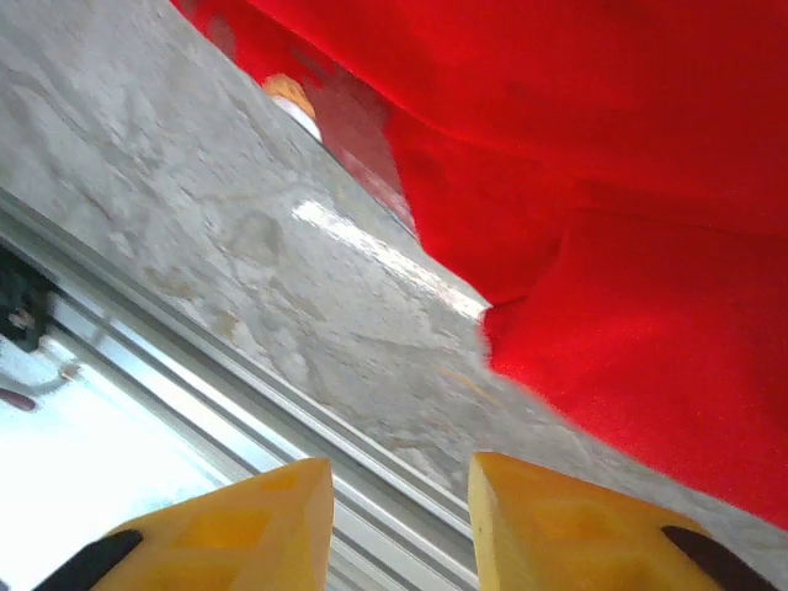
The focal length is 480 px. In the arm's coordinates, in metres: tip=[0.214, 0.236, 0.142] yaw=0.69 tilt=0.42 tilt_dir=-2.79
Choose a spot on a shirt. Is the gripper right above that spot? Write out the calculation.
Shirt: pixel (590, 184)
Going straight down, the gripper lands at: (513, 295)
Error right in the picture ≈ 0.026 m
Error up in the picture ≈ 0.047 m
Picture right, in the arm's axes = (cos(yaw), sin(yaw)) = (cos(0.69), sin(0.69)) = (0.771, 0.637)
Picture up, in the arm's axes = (-sin(yaw), cos(yaw)) = (-0.637, 0.771)
Move = error right × picture right + error up × picture up = 0.026 × (0.771, 0.637) + 0.047 × (-0.637, 0.771) = (-0.010, 0.053) m
New position = tip + move = (0.214, 0.236) + (-0.010, 0.053) = (0.204, 0.289) m
Distance to move = √((-0.010)² + 0.053²) = 0.054 m
Lined up (within 0.02 m)? 0.054 ≥ 0.02, so no
